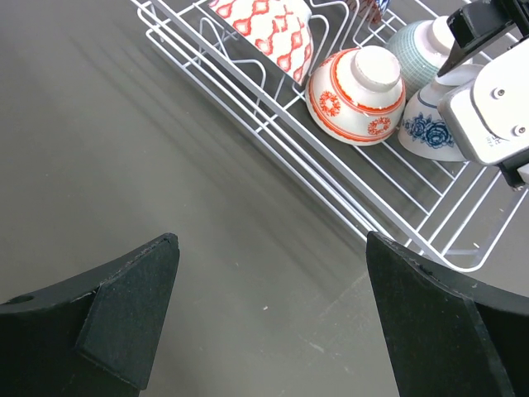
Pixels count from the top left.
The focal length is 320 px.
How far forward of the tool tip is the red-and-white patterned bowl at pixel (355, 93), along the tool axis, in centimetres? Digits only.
20.5
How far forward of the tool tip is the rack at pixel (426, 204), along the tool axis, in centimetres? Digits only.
15.4
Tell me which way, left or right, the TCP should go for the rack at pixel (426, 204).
right
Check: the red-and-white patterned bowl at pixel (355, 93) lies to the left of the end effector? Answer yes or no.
no
